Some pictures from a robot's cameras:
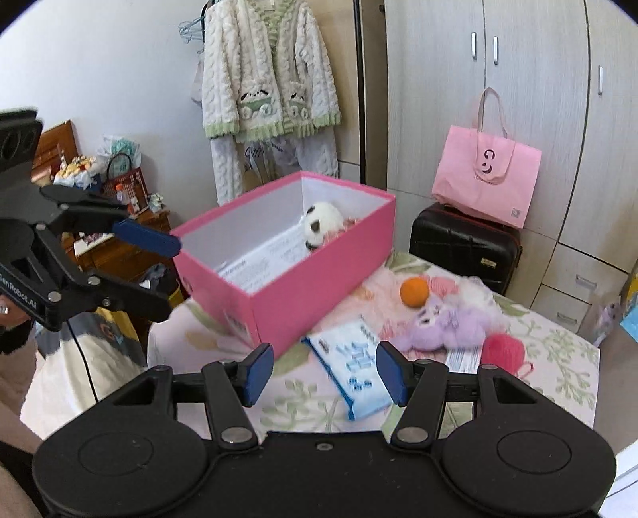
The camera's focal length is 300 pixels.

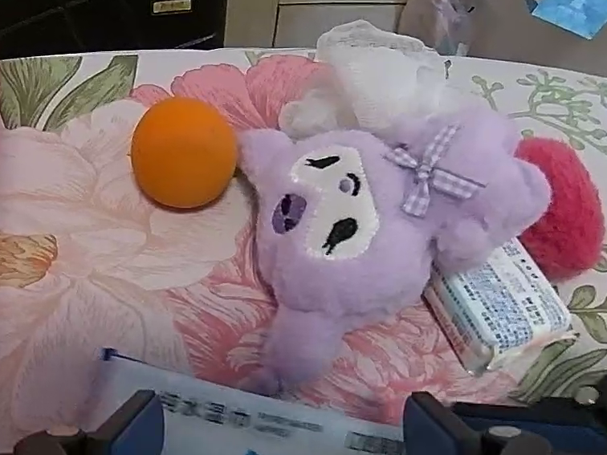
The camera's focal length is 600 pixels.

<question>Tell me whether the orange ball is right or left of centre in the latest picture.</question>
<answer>left</answer>
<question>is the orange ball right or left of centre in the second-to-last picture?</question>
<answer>right</answer>
